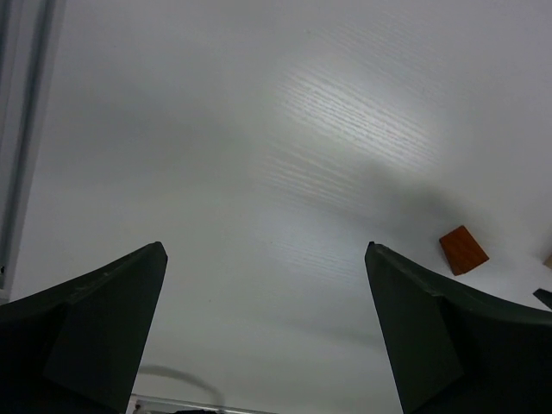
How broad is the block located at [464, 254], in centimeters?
3.3 cm

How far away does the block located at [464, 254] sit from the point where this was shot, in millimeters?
344 mm

